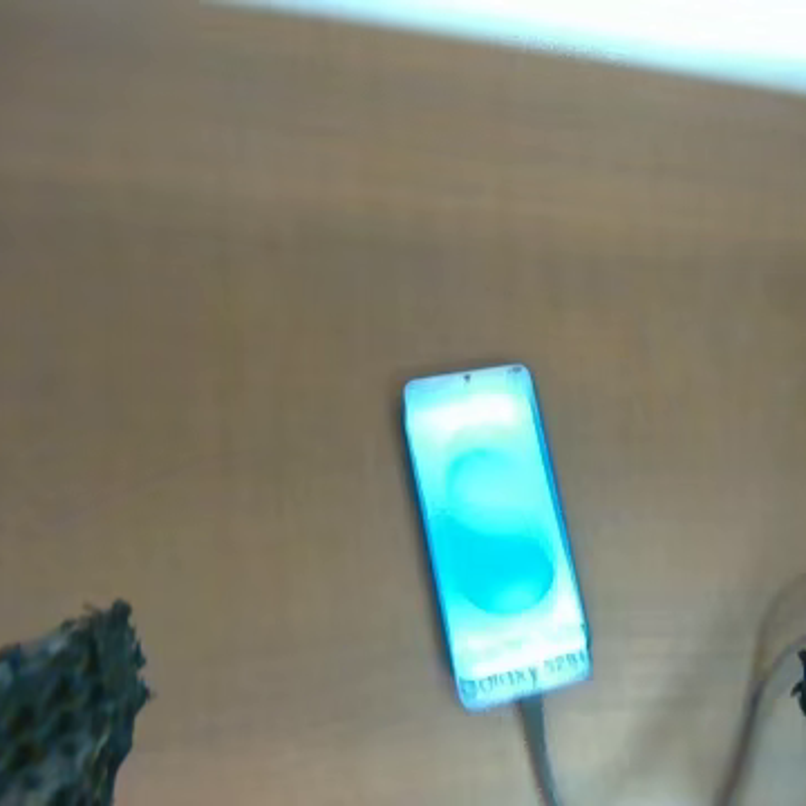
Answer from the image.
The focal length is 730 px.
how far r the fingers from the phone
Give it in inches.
11.2 inches
